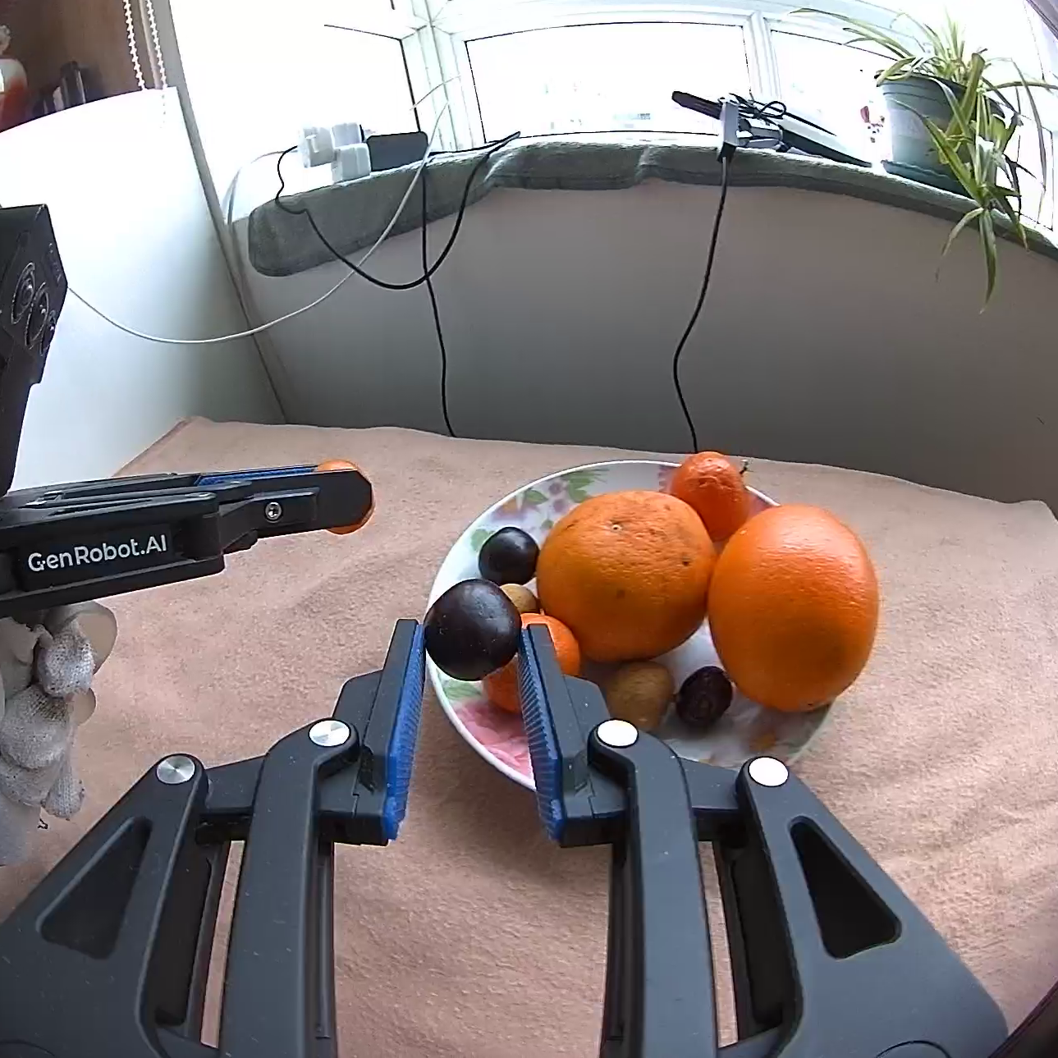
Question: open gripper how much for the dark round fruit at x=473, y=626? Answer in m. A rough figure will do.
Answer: Measured across, the dark round fruit at x=473, y=626 comes to 0.02 meters.

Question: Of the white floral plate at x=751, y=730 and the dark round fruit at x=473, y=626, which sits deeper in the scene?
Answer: Between the white floral plate at x=751, y=730 and the dark round fruit at x=473, y=626, the greater distance from the camera belongs to the white floral plate.

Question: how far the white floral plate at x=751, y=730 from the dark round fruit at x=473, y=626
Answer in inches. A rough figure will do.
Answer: distance from the white floral plate at x=751, y=730 to the dark round fruit at x=473, y=626 is roughly 5 inches

